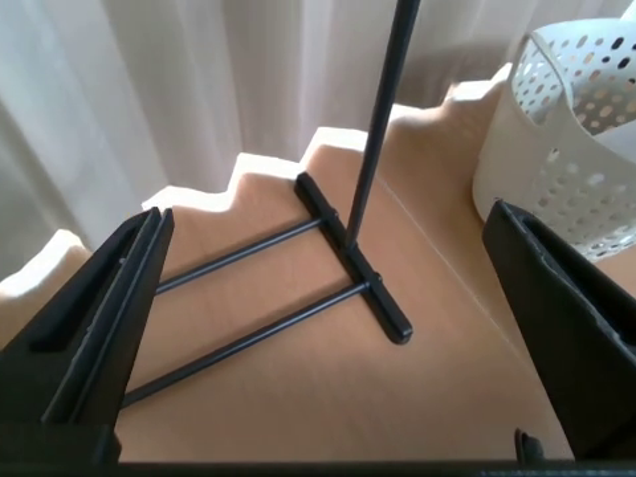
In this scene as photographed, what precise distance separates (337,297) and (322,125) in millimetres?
429

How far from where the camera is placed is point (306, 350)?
76.9 centimetres

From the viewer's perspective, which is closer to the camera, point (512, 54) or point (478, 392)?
point (478, 392)

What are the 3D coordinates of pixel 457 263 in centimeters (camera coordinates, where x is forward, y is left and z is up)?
(88.5, -28.0, -4.9)

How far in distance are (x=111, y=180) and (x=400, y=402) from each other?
614 millimetres

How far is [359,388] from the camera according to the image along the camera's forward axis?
29.14 inches

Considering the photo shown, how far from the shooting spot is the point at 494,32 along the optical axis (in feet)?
3.31

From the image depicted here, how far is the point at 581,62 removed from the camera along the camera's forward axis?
86.8 cm

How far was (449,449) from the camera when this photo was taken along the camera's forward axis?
2.303ft

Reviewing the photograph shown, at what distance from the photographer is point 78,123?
1.960 ft

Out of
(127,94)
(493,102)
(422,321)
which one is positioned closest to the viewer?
(127,94)

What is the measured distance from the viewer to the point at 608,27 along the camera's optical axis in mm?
817

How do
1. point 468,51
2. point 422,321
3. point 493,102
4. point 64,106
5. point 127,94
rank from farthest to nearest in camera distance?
point 493,102
point 468,51
point 422,321
point 127,94
point 64,106

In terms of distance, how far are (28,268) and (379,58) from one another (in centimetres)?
79.0

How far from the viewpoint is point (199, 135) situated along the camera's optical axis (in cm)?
74.6

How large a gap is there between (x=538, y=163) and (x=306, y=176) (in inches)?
17.23

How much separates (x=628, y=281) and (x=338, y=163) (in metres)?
0.64

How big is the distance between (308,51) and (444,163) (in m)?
0.45

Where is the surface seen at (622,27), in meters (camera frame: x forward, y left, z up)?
(0.818, -0.558, 0.389)

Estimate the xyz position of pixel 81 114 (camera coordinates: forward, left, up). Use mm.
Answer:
(600, 339, 178)

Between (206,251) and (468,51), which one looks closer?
(206,251)

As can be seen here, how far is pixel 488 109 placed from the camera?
114.5 centimetres

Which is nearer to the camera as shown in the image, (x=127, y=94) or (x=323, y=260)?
(x=127, y=94)
